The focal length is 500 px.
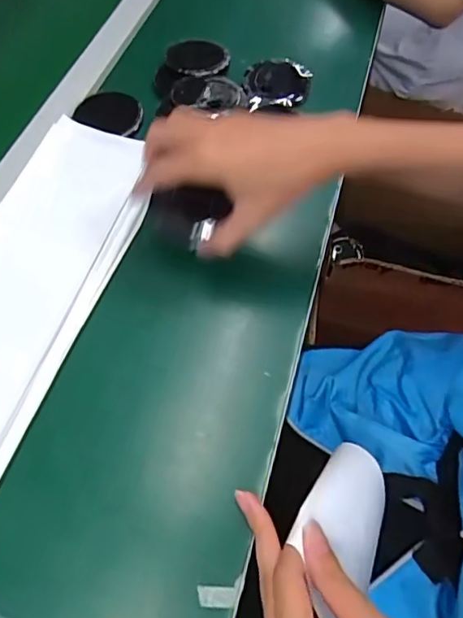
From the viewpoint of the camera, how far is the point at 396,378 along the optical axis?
21.46 inches

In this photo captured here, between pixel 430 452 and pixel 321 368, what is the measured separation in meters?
0.12

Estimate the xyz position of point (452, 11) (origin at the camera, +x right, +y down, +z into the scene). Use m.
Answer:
(0.285, -0.385, 0.618)

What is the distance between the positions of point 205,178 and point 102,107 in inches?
9.11

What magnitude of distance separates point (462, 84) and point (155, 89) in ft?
1.81

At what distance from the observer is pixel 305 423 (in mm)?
539

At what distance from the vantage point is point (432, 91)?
0.83 meters

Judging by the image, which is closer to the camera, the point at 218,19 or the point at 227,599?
the point at 227,599

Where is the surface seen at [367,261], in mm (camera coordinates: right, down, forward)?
(174, -68, 671)

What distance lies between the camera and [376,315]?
32.20 inches

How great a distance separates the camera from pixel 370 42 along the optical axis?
0.77m

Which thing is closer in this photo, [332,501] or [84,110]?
[332,501]

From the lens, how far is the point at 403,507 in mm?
505

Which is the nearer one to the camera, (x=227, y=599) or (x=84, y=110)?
(x=227, y=599)

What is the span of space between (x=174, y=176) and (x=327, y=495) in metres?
0.26

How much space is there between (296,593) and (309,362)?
250 mm

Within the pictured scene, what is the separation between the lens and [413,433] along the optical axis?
1.643ft

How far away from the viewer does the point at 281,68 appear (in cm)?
57.9

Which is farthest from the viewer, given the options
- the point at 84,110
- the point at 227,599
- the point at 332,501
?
the point at 84,110

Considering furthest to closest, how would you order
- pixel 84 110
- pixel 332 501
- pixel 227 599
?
pixel 84 110 > pixel 332 501 > pixel 227 599

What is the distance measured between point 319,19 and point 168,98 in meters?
0.36

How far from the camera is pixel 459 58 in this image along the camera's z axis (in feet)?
2.51

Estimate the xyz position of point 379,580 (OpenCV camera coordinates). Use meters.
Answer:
(0.124, 0.225, 0.501)
